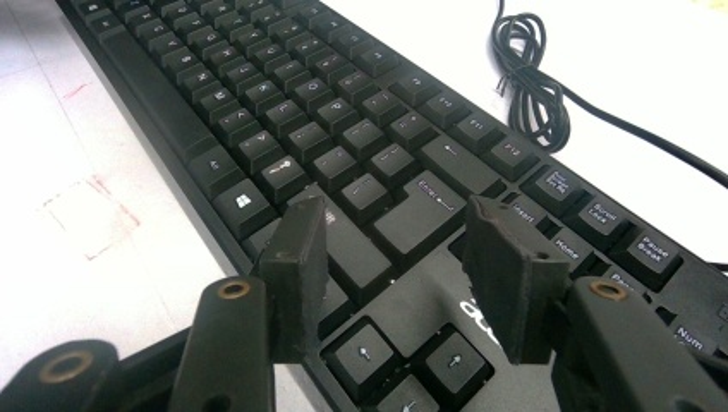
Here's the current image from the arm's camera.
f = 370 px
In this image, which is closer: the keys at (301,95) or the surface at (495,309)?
the surface at (495,309)
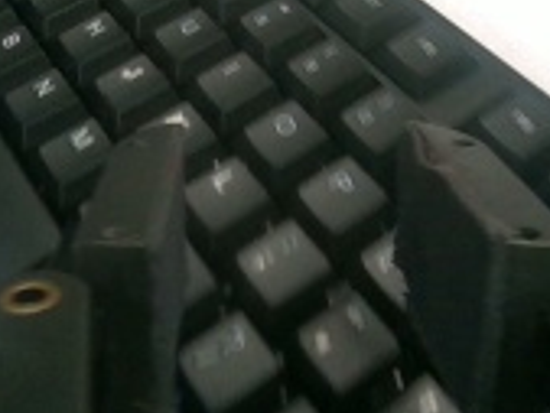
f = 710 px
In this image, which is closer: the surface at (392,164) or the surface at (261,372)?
the surface at (261,372)
